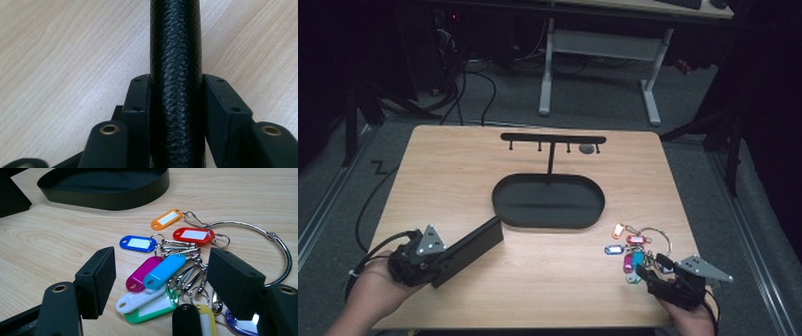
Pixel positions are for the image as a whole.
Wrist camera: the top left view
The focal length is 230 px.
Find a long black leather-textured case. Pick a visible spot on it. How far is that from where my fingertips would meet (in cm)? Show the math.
Where the fingertips would meet: pixel (174, 95), depth: about 11.4 cm
Long black leather-textured case: pixel (176, 32), depth: about 10.3 cm
Forward = object depth - fingertip depth = 10.3 - 11.4 = -1.1 cm
Right of the fingertips: about 0.0 cm
Down from the fingertips: about -2.9 cm
Distance = sqrt(forward^2 + right^2 + down^2) = sqrt((-1.1)^2 + 0.0^2 + (-2.9)^2) = 3.1 cm
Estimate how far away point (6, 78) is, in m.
0.20
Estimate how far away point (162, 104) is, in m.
0.09
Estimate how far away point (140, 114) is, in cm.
7.8
